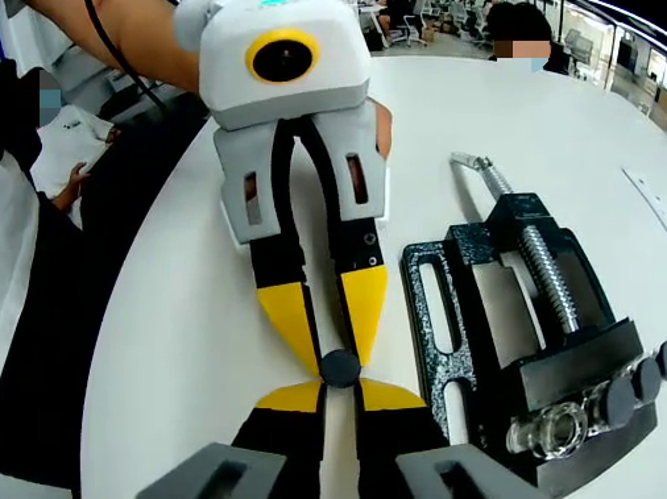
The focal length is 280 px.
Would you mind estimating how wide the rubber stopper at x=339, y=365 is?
1.8 cm
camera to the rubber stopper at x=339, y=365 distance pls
11.8 cm
